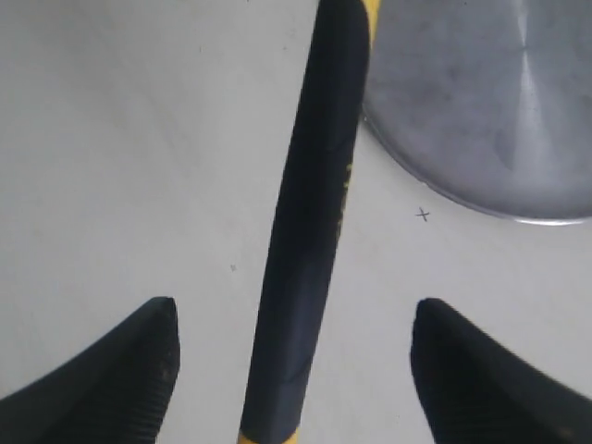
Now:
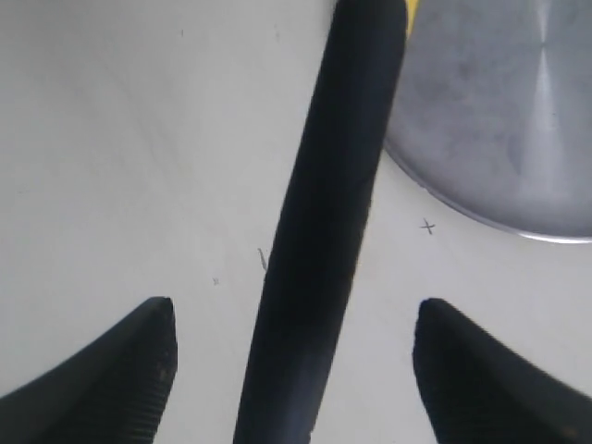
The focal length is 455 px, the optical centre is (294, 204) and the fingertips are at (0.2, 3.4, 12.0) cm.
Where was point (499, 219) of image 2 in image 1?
[491, 206]
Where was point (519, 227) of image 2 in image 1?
[511, 212]
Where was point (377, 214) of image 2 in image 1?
[373, 202]
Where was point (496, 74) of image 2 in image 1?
[482, 76]
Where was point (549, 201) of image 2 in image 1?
[539, 188]
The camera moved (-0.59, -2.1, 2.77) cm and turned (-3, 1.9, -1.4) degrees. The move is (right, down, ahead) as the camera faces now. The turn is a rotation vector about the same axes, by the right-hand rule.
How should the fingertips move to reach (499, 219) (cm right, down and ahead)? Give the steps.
In image 1: (491, 206)
Lens distortion: small
Corrected for the turn = (491, 206) rotated by (3, -1.9, 1.4) degrees = (474, 187)
Disparity in y = 187 - 219 = -32 px
Pixels from centre = 187 - 204 = -17 px
Depth = (focal length * move down - pixels from centre * move ahead) / disparity = (455 * (-2.1) - (-17) * 2.77) / (-32) = (-955.5 - (-47.09)) / (-32) = -908.41 / (-32) = 28.4 cm
Right of the camera = (x - centre x) * depth / focal length = (499 - 294) * 28.4 / 455 = 12.8 cm
Down from the camera = (y - centre y) * depth / focal length = (219 - 204) * 28.4 / 455 = 0.9 cm
Offset = (right, down, depth) - fingertips = (12.8, 0.9, 28.4) - (0.2, 3.4, 12.0) = (12.6, -2.5, 16.4) cm
Would closing now pinch that exact spot? no
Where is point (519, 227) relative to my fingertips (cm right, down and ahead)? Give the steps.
In image 1: (511, 212)
Lens distortion: small
Corrected for the turn = (511, 212) rotated by (3, -1.9, 1.4) degrees = (493, 193)
Disparity in y = 193 - 227 = -34 px
Pixels from centre = 193 - 204 = -11 px
Depth = (focal length * move down - pixels from centre * move ahead) / disparity = (455 * (-2.1) - (-11) * 2.77) / (-34) = (-955.5 - (-30.47)) / (-34) = -925.03 / (-34) = 27.2 cm
Right of the camera: about 13.3 cm
Down from the camera: about 1.3 cm
Offset = (right, down, depth) - fingertips = (13.3, 1.3, 27.2) - (0.2, 3.4, 12.0) = (13.1, -2.1, 15.2) cm
Would closing now pinch that exact spot? no
